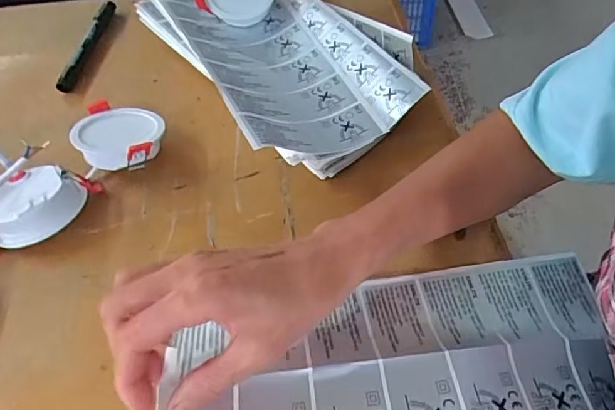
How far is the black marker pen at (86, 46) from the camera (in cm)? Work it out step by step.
Opposite edges: (111, 0), (61, 92)
Real size across the view ≈ 11.3 cm
Size in pixels = √((111 - 61)² + (92 - 0)²) = 105 px
Focal length ≈ 480 px
Distance from the camera = focal length · real size / size in pixels = 480 · 11.3 / 105 = 51.7 cm
